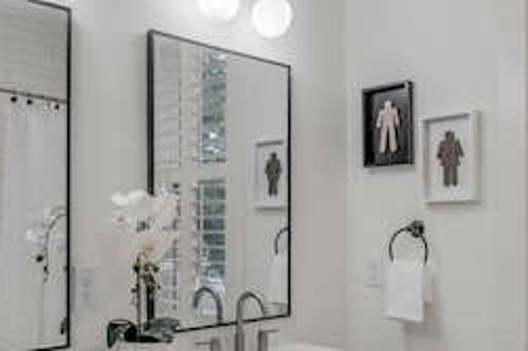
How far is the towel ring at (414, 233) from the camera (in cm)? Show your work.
Edge pixels: (422, 221), (422, 262)
Actual span ~ 15.0 cm
Span in the image = 262 - 221 = 41 px
Focal length ~ 650 px
Depth = focal length * actual span / span in the image = 650 * 15.0 / 41 = 237.8 cm
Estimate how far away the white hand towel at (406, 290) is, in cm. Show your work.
Edge pixels: (406, 259), (406, 322)
Actual span ~ 22.6 cm
Span in the image = 322 - 259 = 63 px
Depth = focal length * actual span / span in the image = 650 * 22.6 / 63 = 233.2 cm
